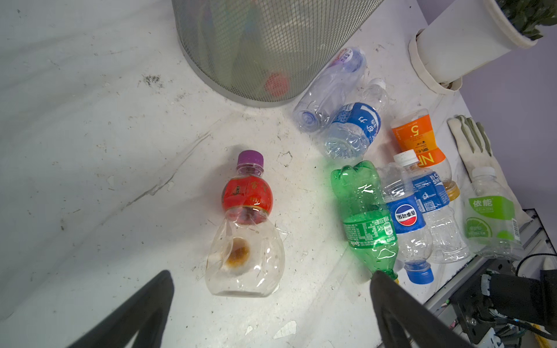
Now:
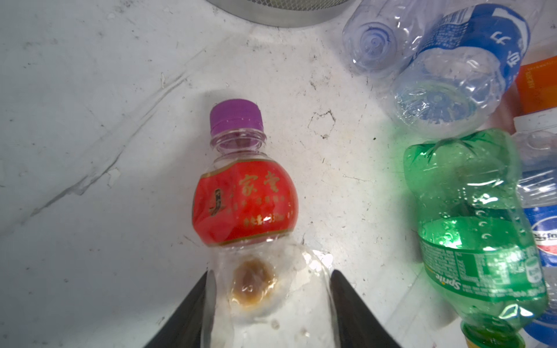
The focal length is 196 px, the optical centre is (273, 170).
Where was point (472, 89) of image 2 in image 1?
[351, 142]
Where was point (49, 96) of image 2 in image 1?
[139, 143]
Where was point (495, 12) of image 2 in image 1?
[361, 107]
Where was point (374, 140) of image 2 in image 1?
[315, 168]
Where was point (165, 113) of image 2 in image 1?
[198, 152]
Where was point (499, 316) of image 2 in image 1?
[378, 257]
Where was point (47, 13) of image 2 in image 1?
[140, 102]
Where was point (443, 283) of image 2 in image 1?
[353, 245]
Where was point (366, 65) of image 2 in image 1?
[307, 127]
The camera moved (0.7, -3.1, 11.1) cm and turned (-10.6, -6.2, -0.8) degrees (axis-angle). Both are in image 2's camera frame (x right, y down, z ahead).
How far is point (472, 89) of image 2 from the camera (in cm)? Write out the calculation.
Same point in image 1: (351, 142)
Lens distortion: small
Corrected for the turn = (351, 142) rotated by (10.6, 6.2, 0.8) degrees = (382, 102)
Parallax in x = 382 − 472 = -90 px
Pixels from centre = 382 − 273 = 109 px
Depth = (focal length × move right − pixels from centre × move ahead) / parallax = (196 × 0.7 − 109 × 11.1) / (-90) = (137.2 − 1209.9) / (-90) = -1072.7 / (-90) = 11.9 cm
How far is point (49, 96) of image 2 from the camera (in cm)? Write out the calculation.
Same point in image 1: (139, 143)
Lens distortion: small
Corrected for the turn = (139, 143) rotated by (10.6, 6.2, 0.8) degrees = (164, 106)
Parallax in x = 164 − 49 = 115 px
Pixels from centre = 164 − 273 = -109 px
Depth = (focal length × move right − pixels from centre × move ahead) / parallax = (196 × 0.7 − (-109) × 11.1) / 115 = (137.2 − (-1209.9)) / 115 = 1347.1 / 115 = 11.7 cm
